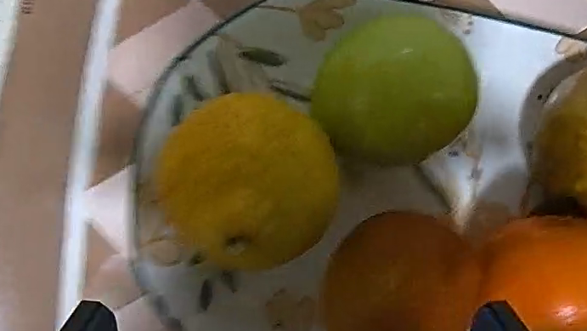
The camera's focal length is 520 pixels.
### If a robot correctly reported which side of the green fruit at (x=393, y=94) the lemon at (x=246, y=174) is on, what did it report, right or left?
left

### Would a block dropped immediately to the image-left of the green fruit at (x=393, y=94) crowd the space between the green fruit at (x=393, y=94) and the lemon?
yes

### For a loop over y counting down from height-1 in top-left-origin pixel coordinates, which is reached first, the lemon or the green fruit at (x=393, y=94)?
the lemon

